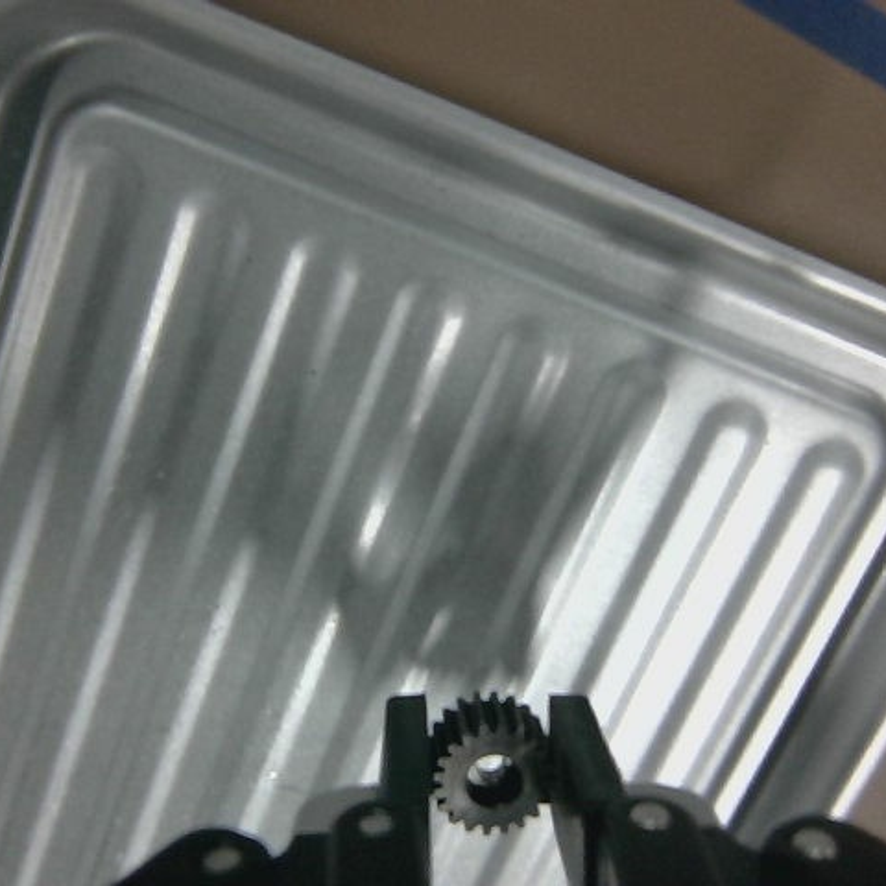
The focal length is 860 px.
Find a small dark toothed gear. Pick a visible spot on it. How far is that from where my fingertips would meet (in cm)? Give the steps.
Where the fingertips would meet: pixel (487, 752), depth ≈ 16.0 cm
Small dark toothed gear: pixel (488, 776), depth ≈ 14.3 cm
Forward = object depth − fingertip depth = 14.3 − 16.0 = -1.7 cm
Right of the fingertips ≈ -0.1 cm
Down from the fingertips ≈ -0.2 cm
Distance = √(forward² + right² + down²) = √((-1.7)² + (-0.1)² + (-0.2)²) = 1.7 cm
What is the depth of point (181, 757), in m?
0.177
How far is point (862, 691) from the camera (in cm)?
17.1
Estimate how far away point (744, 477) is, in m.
0.163
